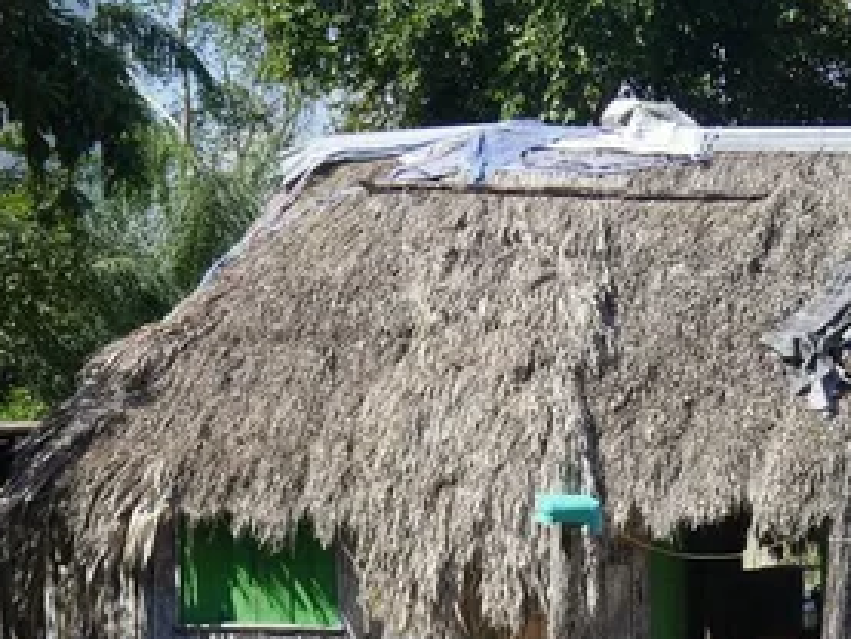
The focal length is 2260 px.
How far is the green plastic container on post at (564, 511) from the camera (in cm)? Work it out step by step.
Opposite edges: (533, 505), (604, 517)
Actual size ~ 37.3 cm
Apparent size = sqrt((604 - 533)**2 + (517 - 505)**2) = 72 px
Depth = focal length * actual size / apparent size = 2260 * 37.3 / 72 = 1170.8 cm
